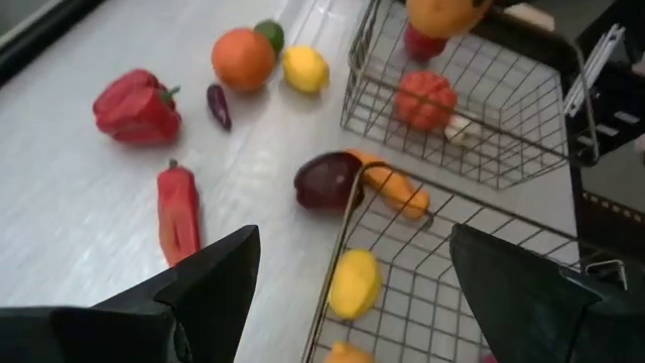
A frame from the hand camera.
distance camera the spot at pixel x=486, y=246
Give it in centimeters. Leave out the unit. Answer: 8.7
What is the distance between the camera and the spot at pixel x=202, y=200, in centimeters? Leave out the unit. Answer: 34.9
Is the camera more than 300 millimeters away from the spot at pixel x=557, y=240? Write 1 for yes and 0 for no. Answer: 1
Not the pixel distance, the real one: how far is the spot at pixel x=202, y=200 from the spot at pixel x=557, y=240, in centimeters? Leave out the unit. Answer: 45.7
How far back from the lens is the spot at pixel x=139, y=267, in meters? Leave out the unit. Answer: 0.306
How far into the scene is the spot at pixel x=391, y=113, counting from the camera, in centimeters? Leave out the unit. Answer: 46.8
